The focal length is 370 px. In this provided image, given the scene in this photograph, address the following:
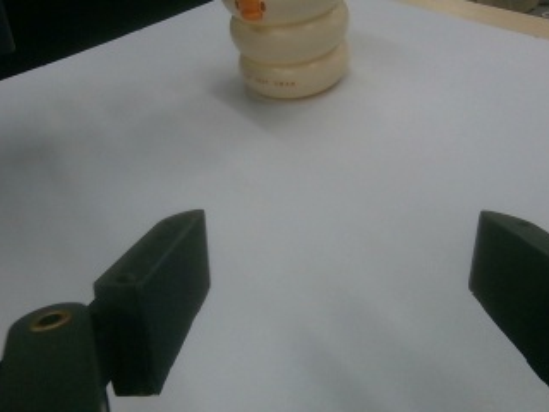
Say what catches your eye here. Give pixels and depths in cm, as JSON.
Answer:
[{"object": "bowl", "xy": [289, 52], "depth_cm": 29.5}]

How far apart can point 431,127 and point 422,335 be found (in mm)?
167

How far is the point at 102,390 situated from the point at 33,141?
36.3cm

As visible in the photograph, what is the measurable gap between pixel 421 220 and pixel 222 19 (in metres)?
0.39

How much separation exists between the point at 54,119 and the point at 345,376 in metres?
0.35

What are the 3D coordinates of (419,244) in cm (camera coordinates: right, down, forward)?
(8.4, 2.2, 21.0)

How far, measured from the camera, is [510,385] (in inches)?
6.06

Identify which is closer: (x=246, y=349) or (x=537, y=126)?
(x=246, y=349)

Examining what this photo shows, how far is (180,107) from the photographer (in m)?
0.35

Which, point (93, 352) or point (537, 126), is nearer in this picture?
point (93, 352)

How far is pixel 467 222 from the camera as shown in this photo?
0.704 ft

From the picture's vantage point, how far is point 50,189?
11.82 inches

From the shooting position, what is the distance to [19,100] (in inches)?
16.13

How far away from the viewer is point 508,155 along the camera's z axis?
24.4 centimetres

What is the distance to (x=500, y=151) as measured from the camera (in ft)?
0.81

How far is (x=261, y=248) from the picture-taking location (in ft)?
0.75

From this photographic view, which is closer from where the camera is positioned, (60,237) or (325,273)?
(325,273)

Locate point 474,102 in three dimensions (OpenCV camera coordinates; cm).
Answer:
(16.3, -8.5, 29.0)
